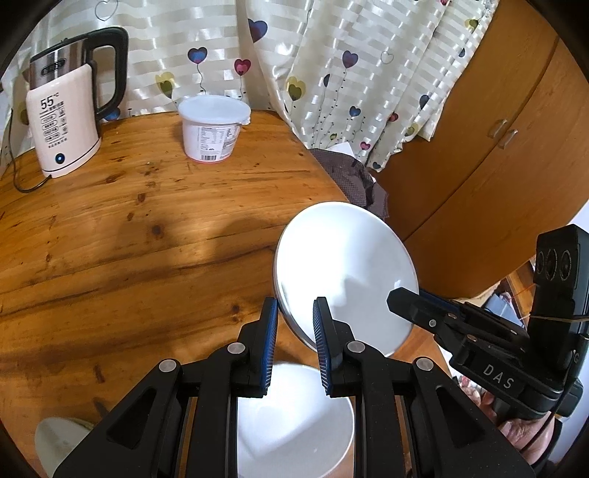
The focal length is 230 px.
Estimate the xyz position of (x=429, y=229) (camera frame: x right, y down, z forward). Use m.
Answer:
(0.590, -0.072, 0.846)

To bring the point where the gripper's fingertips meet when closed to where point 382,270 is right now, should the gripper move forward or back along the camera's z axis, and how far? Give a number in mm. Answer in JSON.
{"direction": "forward", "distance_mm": 45}

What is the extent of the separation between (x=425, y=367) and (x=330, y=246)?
0.127 metres

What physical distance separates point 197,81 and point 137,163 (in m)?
0.294

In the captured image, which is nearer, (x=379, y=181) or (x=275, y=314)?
(x=275, y=314)

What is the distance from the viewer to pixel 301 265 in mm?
162

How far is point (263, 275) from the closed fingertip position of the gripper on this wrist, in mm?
138

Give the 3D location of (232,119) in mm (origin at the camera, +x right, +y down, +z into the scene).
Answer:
(-88, -184, 282)

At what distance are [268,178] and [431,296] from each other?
0.996ft

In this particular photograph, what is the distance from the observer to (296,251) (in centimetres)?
15.8

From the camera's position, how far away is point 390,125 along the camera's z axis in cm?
72.7

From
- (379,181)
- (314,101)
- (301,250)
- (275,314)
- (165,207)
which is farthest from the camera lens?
(379,181)

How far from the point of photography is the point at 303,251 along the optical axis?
0.539ft

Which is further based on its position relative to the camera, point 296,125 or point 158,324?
point 296,125

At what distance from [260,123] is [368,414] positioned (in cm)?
55.6

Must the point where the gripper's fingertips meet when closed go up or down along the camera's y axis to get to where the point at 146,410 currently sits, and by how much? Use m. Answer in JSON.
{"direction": "down", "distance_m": 0.018}

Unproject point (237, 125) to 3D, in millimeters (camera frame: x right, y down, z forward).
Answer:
(-84, -185, 303)

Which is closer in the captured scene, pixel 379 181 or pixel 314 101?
pixel 314 101

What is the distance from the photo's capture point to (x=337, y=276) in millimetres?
180

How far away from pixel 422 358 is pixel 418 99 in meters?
0.878

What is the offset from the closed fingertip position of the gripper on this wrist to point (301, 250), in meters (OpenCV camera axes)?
(0.006, -0.032, 0.031)

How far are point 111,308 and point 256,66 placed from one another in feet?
1.979

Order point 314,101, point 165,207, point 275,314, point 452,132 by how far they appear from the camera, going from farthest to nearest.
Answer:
1. point 452,132
2. point 314,101
3. point 165,207
4. point 275,314

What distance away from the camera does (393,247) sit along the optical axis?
0.171 metres

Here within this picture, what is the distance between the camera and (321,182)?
1.343ft

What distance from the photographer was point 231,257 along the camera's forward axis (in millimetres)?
263

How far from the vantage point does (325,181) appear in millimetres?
415
